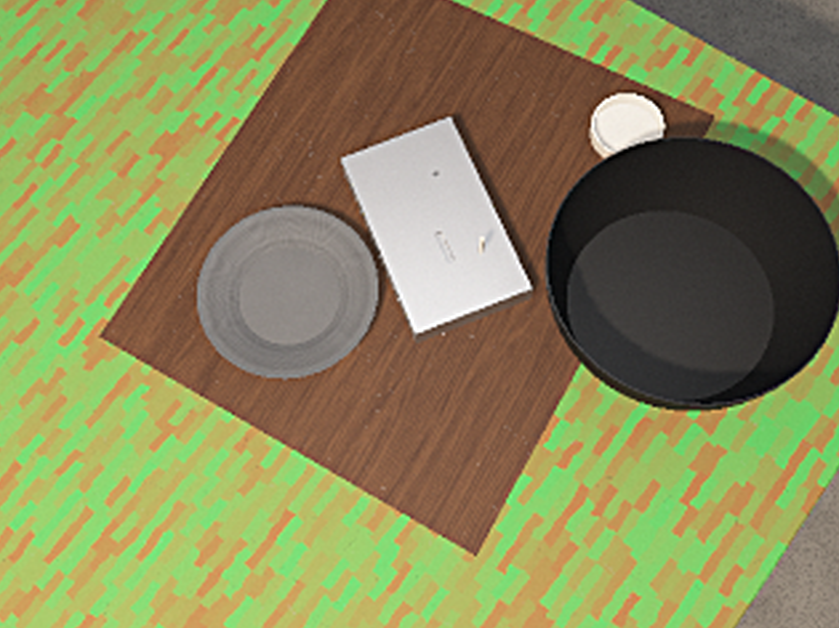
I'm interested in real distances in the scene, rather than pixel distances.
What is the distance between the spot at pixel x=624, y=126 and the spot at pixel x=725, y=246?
~0.147 meters
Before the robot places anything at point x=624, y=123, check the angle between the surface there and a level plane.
~0 degrees
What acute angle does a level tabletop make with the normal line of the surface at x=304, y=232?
~64 degrees
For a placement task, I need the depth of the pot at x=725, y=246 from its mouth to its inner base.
~0.093 meters
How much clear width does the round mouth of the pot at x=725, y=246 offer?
~0.229 meters
